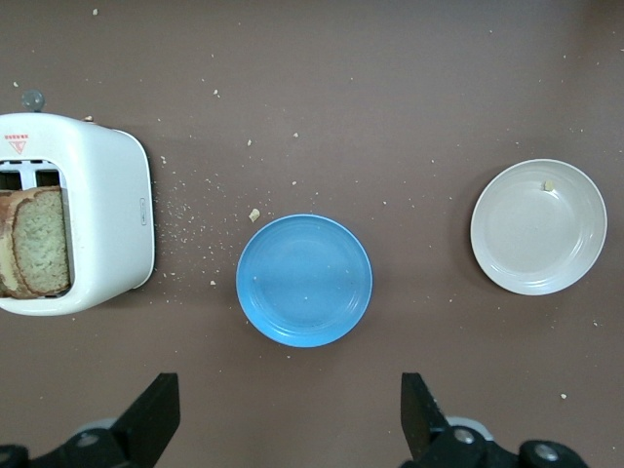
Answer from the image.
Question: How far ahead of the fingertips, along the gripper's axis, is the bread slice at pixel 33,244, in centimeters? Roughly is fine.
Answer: 21

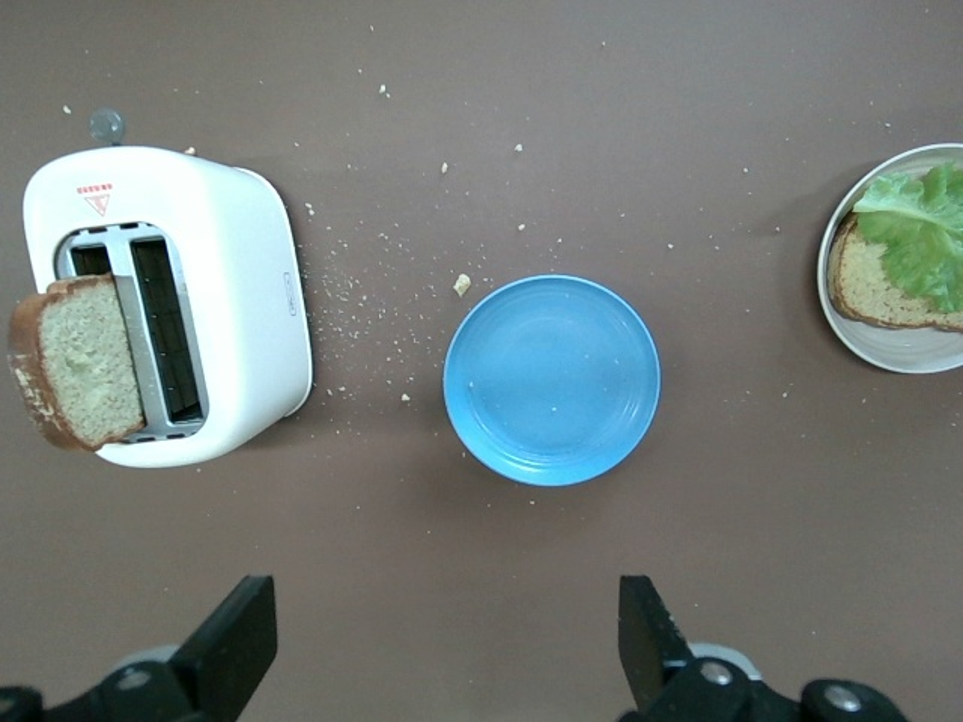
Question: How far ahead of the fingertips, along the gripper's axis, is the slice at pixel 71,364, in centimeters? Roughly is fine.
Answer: 19

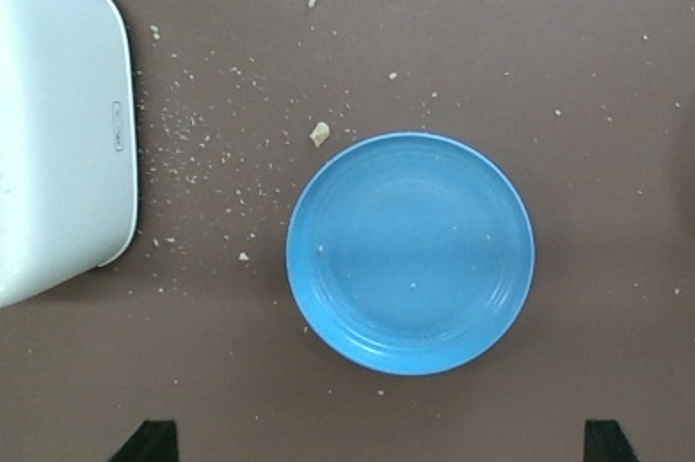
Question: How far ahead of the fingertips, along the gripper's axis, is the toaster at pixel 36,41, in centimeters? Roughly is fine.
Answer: 27

